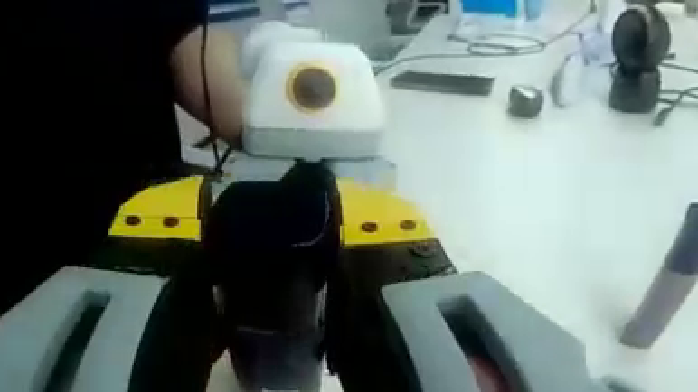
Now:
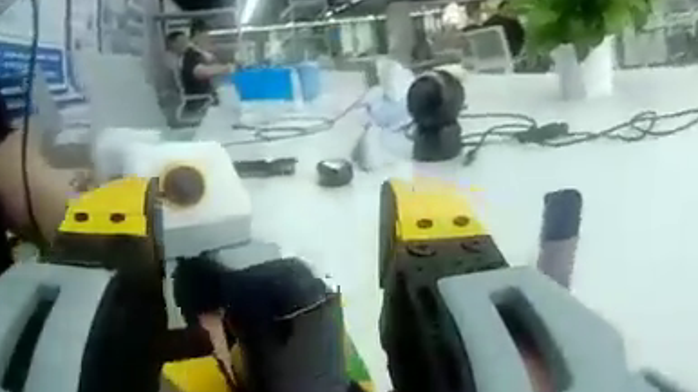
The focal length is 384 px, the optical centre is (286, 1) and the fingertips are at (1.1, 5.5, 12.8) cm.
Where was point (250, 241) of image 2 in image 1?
[374, 158]
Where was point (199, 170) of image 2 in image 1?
[332, 75]
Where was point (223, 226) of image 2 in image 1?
[348, 137]
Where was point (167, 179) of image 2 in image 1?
[296, 81]
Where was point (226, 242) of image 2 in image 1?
[349, 154]
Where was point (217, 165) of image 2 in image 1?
[354, 72]
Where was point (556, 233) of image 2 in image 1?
[679, 263]
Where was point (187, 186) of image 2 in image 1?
[317, 89]
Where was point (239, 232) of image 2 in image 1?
[365, 146]
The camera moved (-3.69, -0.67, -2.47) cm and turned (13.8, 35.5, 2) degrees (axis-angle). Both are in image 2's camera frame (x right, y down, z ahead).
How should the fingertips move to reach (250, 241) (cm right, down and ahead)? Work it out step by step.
In image 1: (374, 158)
Lens distortion: too large to triangulate
Depth ≈ 19.4 cm
Right of the camera ≈ -2.1 cm
Down from the camera ≈ 14.2 cm
From the fingertips = (right, down, depth) − fingertips = (-2.1, 14.2, 19.4) − (1.1, 5.5, 12.8) = (-3.2, 8.7, 6.6) cm
Between the fingers? no
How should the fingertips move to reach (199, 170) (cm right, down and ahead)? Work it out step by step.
In image 1: (332, 75)
Lens distortion: too large to triangulate
Depth ≈ 18.5 cm
Right of the camera ≈ -4.6 cm
Down from the camera ≈ 9.0 cm
From the fingertips = (right, down, depth) − fingertips = (-4.6, 9.0, 18.5) − (1.1, 5.5, 12.8) = (-5.7, 3.5, 5.7) cm
Between the fingers? no
